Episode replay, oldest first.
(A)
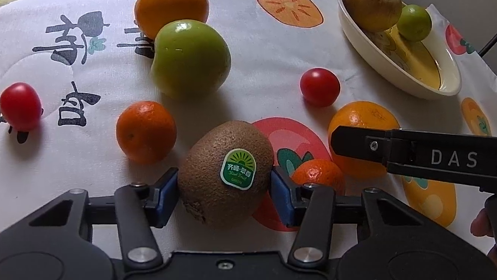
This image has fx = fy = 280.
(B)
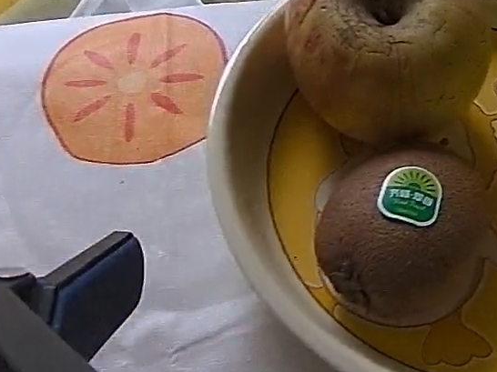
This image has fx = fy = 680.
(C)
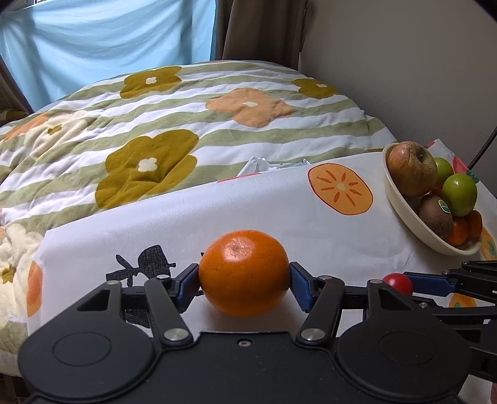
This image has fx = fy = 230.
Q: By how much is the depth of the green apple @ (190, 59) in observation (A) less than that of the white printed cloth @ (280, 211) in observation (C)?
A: 0.055 m
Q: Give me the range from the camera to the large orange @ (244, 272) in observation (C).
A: 0.123 m
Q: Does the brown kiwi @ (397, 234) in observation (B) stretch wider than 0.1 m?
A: no
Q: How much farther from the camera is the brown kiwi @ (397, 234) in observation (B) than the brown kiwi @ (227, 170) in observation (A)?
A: 0.063 m
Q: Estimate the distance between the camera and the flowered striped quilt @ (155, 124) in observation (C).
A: 0.618 m
